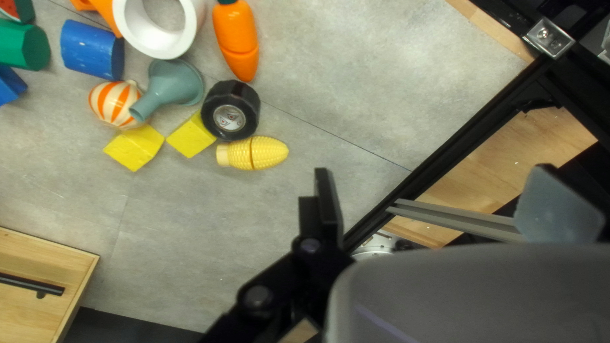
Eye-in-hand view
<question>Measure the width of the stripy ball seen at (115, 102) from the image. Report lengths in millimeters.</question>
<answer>37 mm</answer>
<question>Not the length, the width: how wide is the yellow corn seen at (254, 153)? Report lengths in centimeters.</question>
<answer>3.7 cm</answer>
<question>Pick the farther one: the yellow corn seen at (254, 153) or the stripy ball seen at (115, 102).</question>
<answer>the yellow corn</answer>
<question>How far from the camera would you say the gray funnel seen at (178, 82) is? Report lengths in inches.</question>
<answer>12.7 in</answer>
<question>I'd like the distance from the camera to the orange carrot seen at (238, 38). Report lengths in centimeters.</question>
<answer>27.9 cm</answer>
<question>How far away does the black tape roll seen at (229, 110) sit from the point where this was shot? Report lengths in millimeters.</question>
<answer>329 mm</answer>
